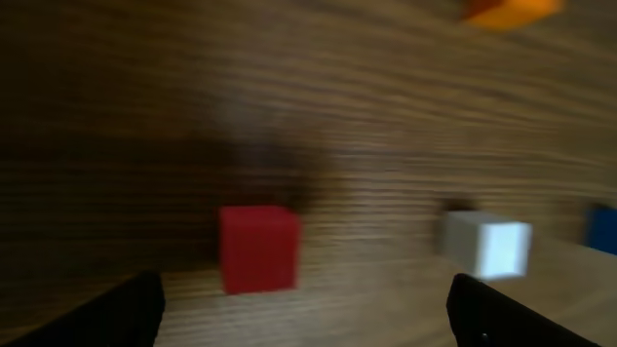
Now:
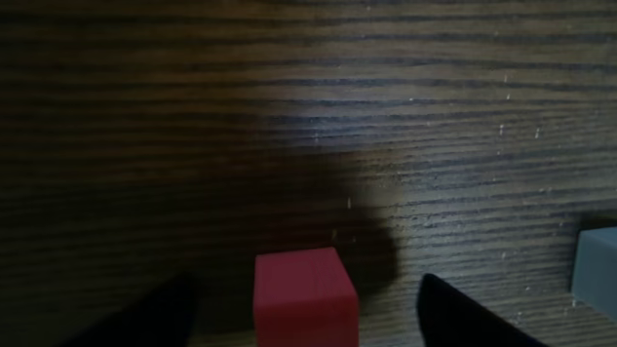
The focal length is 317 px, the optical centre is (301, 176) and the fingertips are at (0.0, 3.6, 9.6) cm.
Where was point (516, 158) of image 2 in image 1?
[406, 155]
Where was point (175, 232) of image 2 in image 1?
[160, 180]
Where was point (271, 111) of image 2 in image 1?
[244, 98]
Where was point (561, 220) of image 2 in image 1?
[434, 203]
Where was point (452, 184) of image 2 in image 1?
[363, 168]
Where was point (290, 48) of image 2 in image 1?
[262, 58]
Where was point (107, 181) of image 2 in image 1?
[113, 132]
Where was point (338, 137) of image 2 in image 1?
[289, 124]
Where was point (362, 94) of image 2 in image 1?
[308, 96]
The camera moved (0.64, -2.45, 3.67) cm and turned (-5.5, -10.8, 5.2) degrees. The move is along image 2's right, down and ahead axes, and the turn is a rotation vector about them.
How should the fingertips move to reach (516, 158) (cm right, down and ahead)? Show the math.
Match in image 1: (406, 155)
Lens distortion: small
Without the rotation = (406, 155) rotated by (5.5, 10.8, -5.2) degrees = (475, 108)
Shift in y = 108 - 158 = -50 px
Pixels from centre = 108 - 176 = -68 px
Depth = (focal length * move down - pixels from centre * move ahead) / shift = (317 * (-2.45) - (-68) * 3.67) / (-50) = (-776.65 - (-249.56)) / (-50) = -527.09 / (-50) = 10.5 cm
Right of the camera = (x - centre x) * depth / focal length = (516 - 301) * 10.5 / 317 = 7.1 cm
Down from the camera = (y - centre y) * depth / focal length = (158 - 176) * 10.5 / 317 = -0.6 cm
From the fingertips = (right, down, depth) - fingertips = (7.1, -0.6, 10.5) - (0.0, 3.6, 9.6) = (7.1, -4.2, 0.9) cm
Would closing now pinch that exact spot? no
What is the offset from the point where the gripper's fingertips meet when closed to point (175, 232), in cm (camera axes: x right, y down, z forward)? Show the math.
Match in image 1: (160, 180)
Lens distortion: small
Without the rotation = (160, 180) rotated by (5.5, 10.8, -5.2) degrees = (226, 160)
Shift in y = 160 - 232 = -72 px
Pixels from centre = 160 - 176 = -16 px
Depth = (focal length * move down - pixels from centre * move ahead) / shift = (317 * (-2.45) - (-16) * 3.67) / (-72) = (-776.65 - (-58.72)) / (-72) = -717.93 / (-72) = 10.0 cm
Right of the camera = (x - centre x) * depth / focal length = (175 - 301) * 10.0 / 317 = -4.0 cm
Down from the camera = (y - centre y) * depth / focal length = (232 - 176) * 10.0 / 317 = 1.8 cm
From the fingertips = (right, down, depth) - fingertips = (-4.0, 1.8, 10.0) - (0.0, 3.6, 9.6) = (-4.0, -1.8, 0.4) cm
Would closing now pinch that exact spot? maybe
